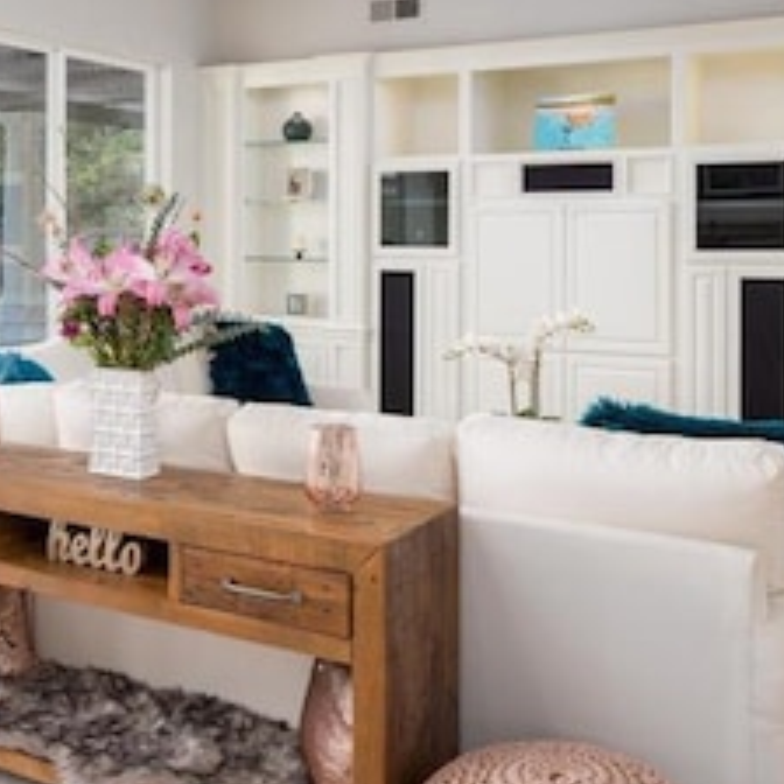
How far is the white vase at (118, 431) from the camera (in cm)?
255.1
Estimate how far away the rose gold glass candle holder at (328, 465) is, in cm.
228.1
